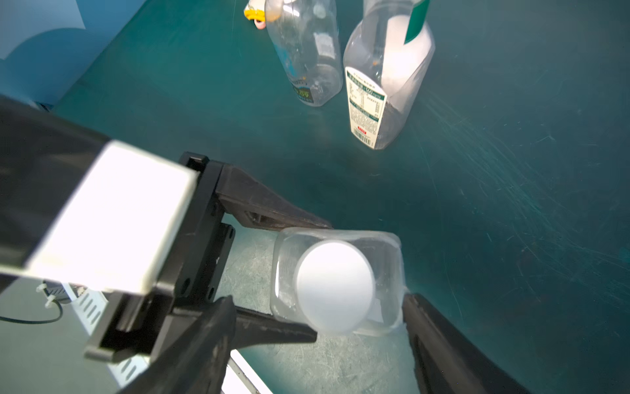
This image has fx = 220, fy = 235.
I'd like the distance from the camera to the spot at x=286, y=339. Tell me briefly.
The spot at x=286, y=339 sits 119 millimeters from the camera.
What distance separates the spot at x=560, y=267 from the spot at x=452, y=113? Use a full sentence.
Taking depth into account, the spot at x=560, y=267 and the spot at x=452, y=113 are 194 millimeters apart.
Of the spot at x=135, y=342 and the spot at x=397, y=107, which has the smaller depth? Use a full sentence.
When the spot at x=135, y=342 and the spot at x=397, y=107 are compared by distance to the camera, the closer is the spot at x=135, y=342.
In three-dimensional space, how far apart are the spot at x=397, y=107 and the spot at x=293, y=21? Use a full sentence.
Measured point to point, the spot at x=397, y=107 and the spot at x=293, y=21 are 120 millimeters apart.
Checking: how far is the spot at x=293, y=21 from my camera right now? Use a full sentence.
The spot at x=293, y=21 appears at a camera distance of 202 millimeters.
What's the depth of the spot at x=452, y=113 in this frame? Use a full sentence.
Measured from the camera, the spot at x=452, y=113 is 287 millimeters away.
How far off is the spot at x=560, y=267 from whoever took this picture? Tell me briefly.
The camera depth at the spot at x=560, y=267 is 230 millimeters.
